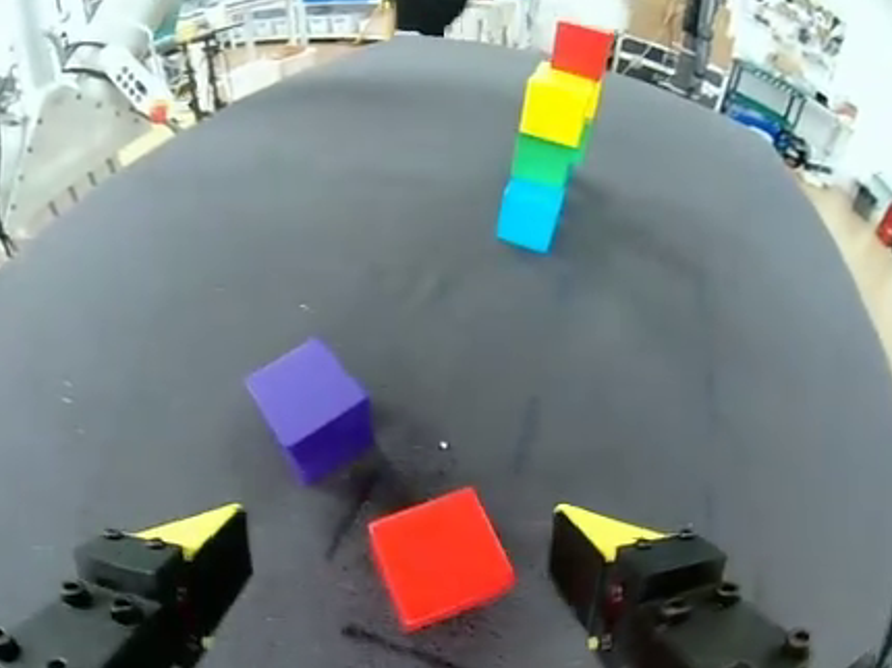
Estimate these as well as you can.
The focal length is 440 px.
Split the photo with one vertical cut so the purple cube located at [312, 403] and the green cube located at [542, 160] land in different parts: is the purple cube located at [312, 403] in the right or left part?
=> Left.
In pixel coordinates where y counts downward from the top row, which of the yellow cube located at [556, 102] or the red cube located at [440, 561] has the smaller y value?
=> The yellow cube.
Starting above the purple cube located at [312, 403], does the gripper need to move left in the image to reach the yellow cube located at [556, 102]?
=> No.
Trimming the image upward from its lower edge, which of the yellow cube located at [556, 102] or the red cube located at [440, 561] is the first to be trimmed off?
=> The red cube.
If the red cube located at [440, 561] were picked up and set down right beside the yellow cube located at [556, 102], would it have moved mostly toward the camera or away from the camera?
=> Away from the camera.
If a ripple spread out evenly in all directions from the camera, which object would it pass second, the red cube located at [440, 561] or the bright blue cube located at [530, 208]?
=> The bright blue cube.
